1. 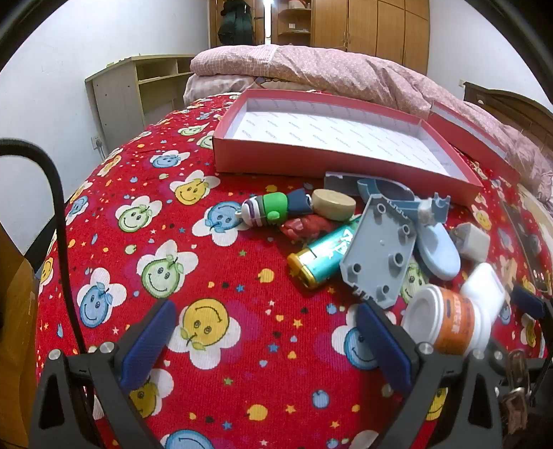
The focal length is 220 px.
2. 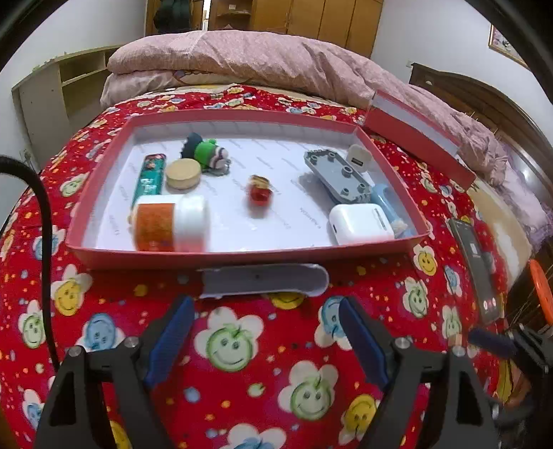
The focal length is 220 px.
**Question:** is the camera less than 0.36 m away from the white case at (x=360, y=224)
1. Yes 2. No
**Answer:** 1

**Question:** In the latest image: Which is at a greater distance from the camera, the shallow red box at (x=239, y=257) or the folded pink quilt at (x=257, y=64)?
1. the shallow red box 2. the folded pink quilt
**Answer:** 2

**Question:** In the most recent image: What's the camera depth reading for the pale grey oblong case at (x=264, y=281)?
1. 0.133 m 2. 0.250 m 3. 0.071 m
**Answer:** 1

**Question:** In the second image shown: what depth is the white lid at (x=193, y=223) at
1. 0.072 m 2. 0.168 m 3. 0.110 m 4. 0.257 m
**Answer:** 3

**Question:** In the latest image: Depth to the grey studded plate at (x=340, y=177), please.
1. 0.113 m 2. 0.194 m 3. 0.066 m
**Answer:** 2

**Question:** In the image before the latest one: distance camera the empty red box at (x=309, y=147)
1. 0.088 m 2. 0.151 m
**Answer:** 2

